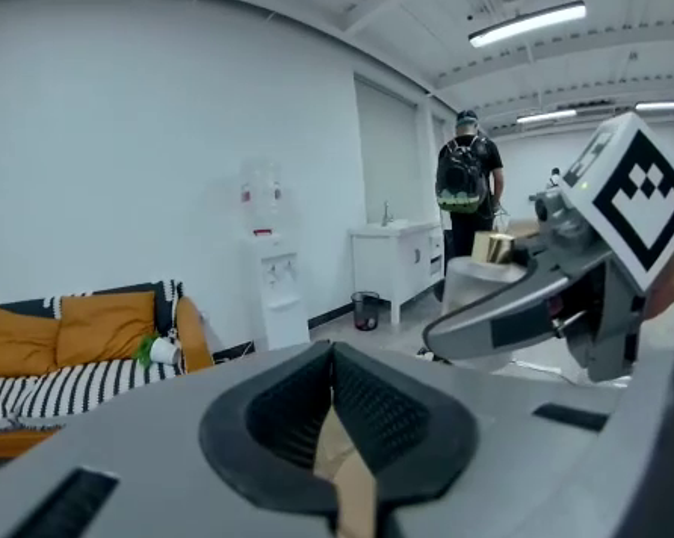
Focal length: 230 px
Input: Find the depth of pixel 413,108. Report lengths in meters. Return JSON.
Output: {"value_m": 2.980}
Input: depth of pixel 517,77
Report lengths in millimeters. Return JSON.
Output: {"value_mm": 2382}
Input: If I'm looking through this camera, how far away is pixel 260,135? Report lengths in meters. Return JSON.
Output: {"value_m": 1.499}
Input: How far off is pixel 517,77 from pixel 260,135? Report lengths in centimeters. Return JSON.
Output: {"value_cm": 427.9}
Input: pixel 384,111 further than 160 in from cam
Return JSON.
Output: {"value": false}
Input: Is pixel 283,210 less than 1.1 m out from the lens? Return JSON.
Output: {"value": false}
